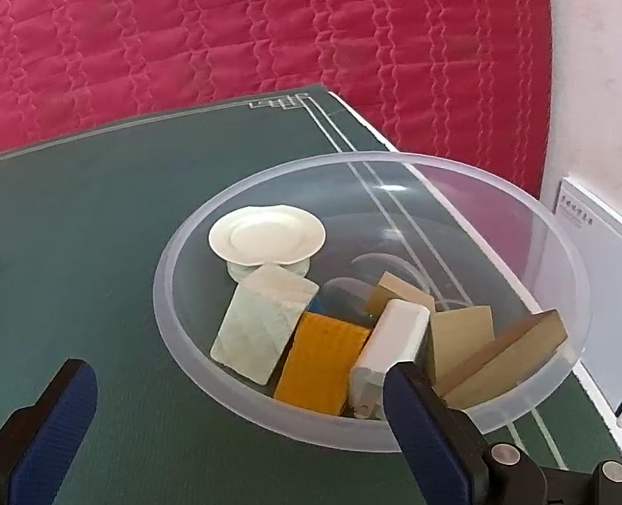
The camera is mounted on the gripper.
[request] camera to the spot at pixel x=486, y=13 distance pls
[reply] Approximately 25.1 inches.
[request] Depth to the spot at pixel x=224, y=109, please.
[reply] Somewhere near 21.9 inches.
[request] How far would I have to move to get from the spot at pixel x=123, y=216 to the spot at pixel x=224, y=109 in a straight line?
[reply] Roughly 11.1 inches in a straight line.
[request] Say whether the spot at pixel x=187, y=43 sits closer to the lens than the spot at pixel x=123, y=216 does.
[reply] no
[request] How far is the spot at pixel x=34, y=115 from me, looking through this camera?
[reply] The spot at pixel x=34, y=115 sits about 22.2 inches away.
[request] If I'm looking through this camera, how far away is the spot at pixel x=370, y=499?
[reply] Somewhere near 5.6 inches.
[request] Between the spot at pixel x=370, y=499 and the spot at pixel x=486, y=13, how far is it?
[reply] Close to 30.5 inches.
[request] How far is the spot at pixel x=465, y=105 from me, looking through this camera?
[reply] The spot at pixel x=465, y=105 sits about 28.4 inches away.
